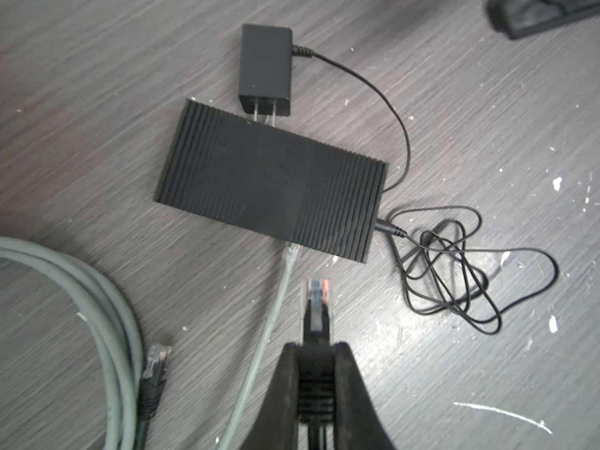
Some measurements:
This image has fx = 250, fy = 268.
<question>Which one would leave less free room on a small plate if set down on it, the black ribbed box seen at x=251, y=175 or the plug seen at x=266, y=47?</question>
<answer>the black ribbed box</answer>
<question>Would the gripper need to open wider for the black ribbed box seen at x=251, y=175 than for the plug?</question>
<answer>yes</answer>
